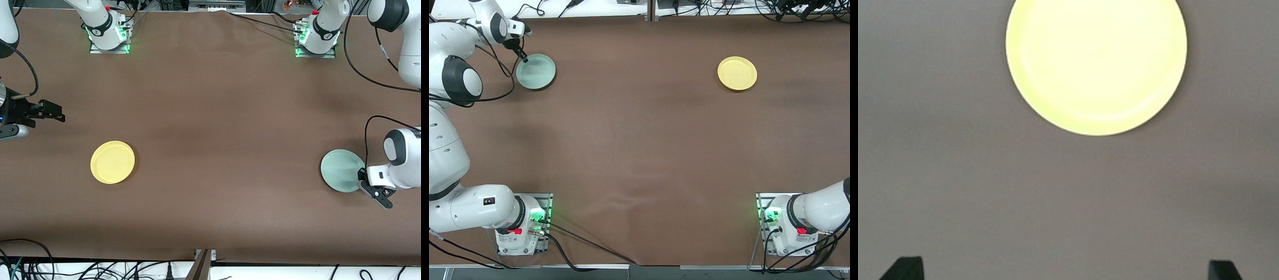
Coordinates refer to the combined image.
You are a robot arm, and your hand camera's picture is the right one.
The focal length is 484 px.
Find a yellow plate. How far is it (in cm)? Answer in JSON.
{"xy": [1097, 45], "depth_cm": 50.3}
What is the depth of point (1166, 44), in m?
0.490
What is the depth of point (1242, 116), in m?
0.499
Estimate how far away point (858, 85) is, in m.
0.551
